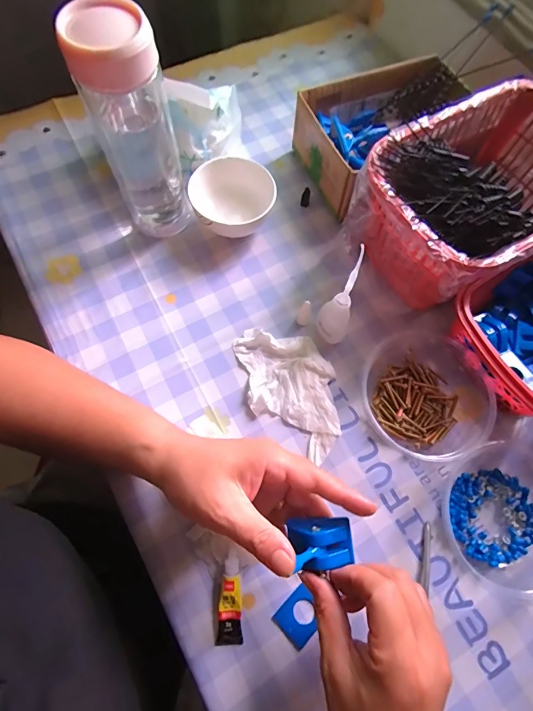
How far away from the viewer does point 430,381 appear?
1.155 feet

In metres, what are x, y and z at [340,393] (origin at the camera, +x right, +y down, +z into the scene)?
(0.073, 0.038, 0.361)

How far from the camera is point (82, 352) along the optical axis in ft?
1.20

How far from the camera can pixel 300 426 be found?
0.35 meters

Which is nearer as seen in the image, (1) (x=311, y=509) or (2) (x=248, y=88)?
(1) (x=311, y=509)

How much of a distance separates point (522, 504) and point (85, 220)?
1.689ft

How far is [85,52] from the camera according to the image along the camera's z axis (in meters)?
0.26

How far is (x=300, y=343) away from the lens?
0.37 m

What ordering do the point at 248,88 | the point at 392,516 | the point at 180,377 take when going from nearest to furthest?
the point at 392,516
the point at 180,377
the point at 248,88

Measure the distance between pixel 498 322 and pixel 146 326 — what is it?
1.130ft

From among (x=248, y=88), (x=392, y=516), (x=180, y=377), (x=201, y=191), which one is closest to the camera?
(x=392, y=516)

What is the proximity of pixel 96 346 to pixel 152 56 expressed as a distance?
240 millimetres

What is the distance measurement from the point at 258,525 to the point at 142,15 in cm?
34.9

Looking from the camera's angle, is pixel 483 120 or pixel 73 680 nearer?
pixel 73 680

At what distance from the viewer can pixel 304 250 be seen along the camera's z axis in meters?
0.42

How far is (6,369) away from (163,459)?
0.15 metres

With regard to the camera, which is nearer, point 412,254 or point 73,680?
point 73,680

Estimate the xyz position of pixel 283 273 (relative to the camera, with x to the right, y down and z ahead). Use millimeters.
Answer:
(19, -88, 407)

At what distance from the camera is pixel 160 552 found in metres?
0.31

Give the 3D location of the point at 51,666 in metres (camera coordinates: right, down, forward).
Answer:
(-0.119, 0.173, 0.205)

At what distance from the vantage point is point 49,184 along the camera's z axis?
0.43 metres

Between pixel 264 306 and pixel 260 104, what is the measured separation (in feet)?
0.98

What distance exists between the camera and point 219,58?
0.53 metres
